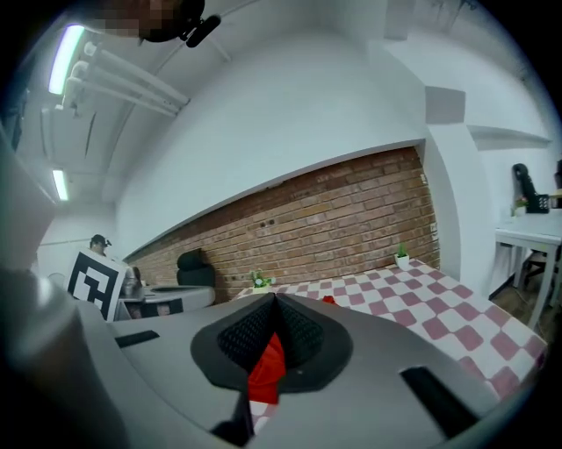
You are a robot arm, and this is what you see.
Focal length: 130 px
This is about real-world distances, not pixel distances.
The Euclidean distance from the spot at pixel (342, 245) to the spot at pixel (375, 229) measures 22 cm.
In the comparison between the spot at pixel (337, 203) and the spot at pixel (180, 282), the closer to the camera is the spot at pixel (337, 203).
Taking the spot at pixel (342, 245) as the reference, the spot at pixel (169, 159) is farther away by 31 cm.
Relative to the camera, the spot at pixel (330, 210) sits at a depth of 76 cm.
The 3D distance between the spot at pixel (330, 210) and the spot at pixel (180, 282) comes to 144 cm.
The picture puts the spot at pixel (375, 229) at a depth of 67 cm.
